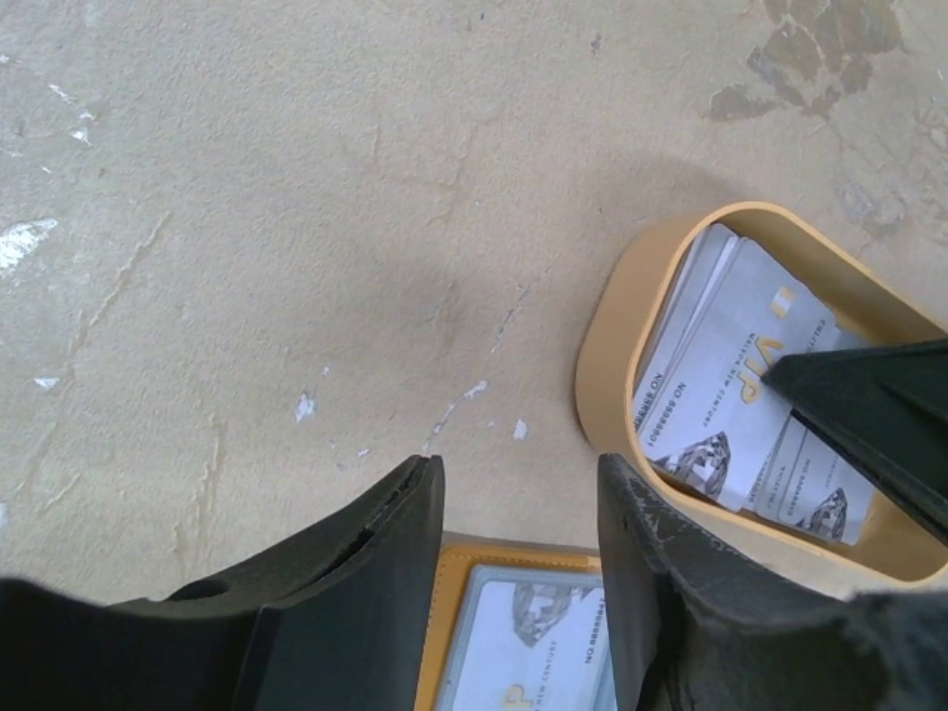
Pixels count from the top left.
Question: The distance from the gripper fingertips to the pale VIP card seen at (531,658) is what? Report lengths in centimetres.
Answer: 10.5

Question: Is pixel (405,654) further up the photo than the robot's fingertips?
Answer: no

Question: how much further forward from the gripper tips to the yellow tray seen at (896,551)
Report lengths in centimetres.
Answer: 4.2

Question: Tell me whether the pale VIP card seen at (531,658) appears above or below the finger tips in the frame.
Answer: below

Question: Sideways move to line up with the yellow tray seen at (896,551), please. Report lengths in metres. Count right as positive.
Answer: +0.157

